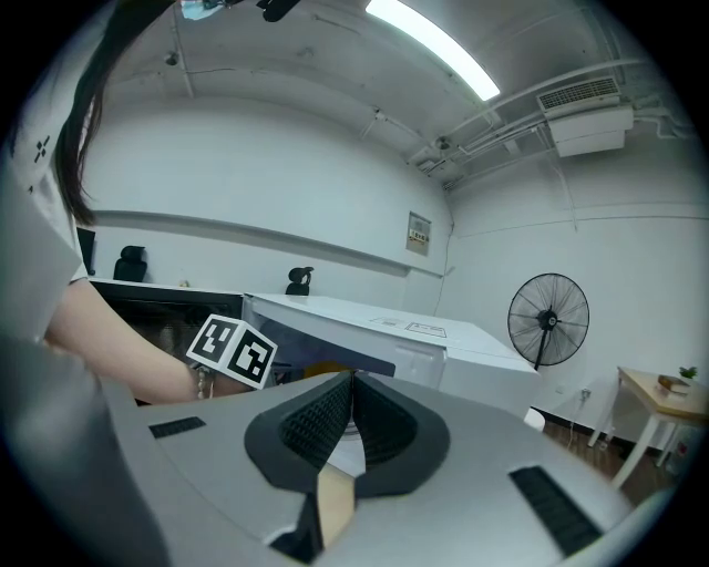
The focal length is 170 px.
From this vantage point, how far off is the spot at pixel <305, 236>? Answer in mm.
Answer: 1625 millimeters.
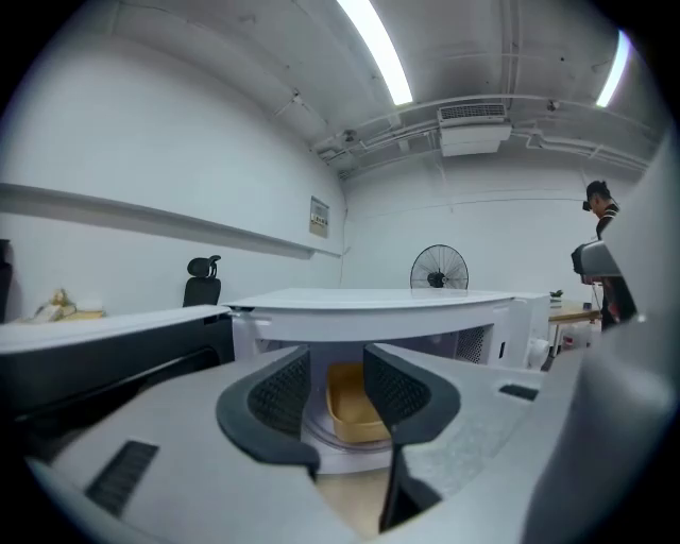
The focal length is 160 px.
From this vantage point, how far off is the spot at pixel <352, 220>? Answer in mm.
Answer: 2914 millimeters.
